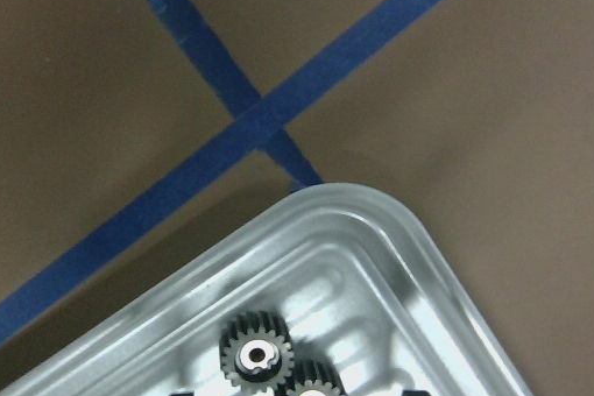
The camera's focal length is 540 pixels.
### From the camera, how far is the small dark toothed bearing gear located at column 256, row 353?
154 mm

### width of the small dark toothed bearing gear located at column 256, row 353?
20 mm

